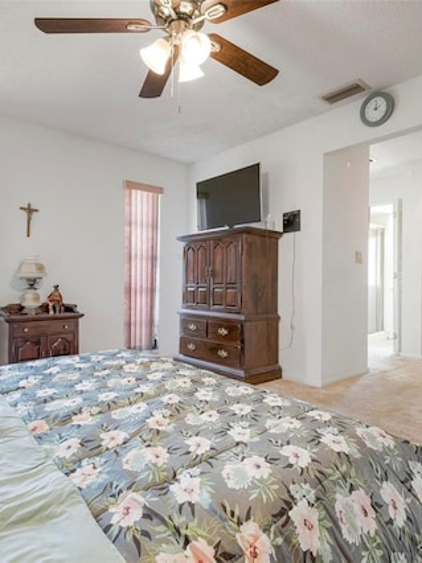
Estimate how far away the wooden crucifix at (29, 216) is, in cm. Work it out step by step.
Edges: (22, 205), (29, 237)
True size ~ 33.7 cm
Apparent size = sqrt((29 - 22)**2 + (237 - 205)**2) = 33 px
Focal length ~ 360 px
Distance = focal length * true size / apparent size = 360 * 33.7 / 33 = 367.6 cm
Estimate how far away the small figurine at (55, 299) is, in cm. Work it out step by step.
Edges: (54, 284), (58, 313)
True size ~ 30.1 cm
Apparent size = sqrt((58 - 54)**2 + (313 - 284)**2) = 29 px
Distance = focal length * true size / apparent size = 360 * 30.1 / 29 = 373.7 cm
